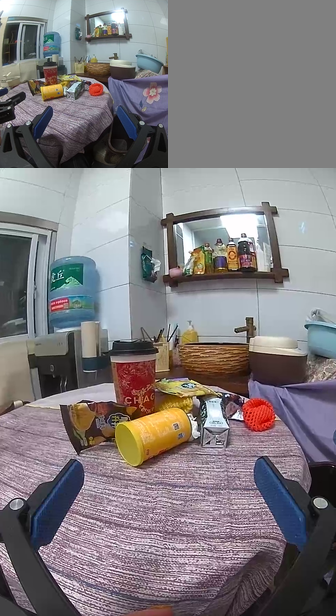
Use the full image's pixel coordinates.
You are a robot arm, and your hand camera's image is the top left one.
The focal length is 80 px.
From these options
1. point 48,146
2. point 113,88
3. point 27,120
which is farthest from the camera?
point 113,88

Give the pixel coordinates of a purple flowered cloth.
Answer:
(155, 103)

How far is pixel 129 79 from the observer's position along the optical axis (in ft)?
2.143

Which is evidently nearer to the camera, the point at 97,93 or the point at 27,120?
the point at 27,120

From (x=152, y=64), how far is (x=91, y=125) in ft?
2.437

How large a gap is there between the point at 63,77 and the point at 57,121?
0.289 m

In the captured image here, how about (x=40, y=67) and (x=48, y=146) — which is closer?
(x=48, y=146)

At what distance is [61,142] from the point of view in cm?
19.4

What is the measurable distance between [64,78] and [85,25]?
1313mm

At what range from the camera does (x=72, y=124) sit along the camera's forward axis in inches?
8.65

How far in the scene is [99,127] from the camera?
10.82 inches

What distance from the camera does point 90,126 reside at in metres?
0.245

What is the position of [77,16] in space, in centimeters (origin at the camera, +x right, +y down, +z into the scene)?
(-11.7, -114.4, 98.1)

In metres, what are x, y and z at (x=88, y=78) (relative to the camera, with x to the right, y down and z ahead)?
(0.043, -0.051, 0.761)

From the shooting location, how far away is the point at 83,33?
3.892 ft

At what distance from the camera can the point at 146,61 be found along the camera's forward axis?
0.565m

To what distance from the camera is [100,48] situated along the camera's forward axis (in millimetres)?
1189

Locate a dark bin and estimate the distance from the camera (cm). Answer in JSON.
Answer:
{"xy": [118, 142], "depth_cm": 49.5}

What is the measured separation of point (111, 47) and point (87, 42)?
0.449 meters
